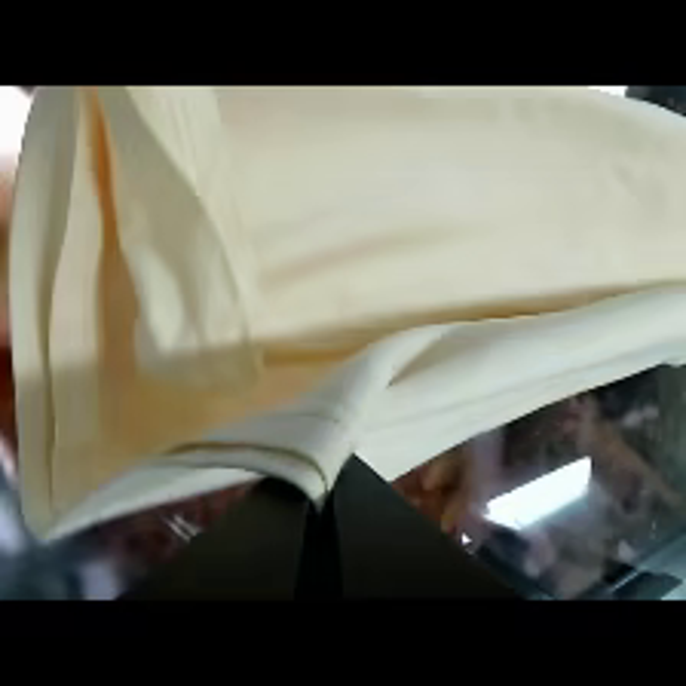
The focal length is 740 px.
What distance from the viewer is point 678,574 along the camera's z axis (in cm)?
60.8

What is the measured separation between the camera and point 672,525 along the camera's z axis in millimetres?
596

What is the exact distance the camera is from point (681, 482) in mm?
585
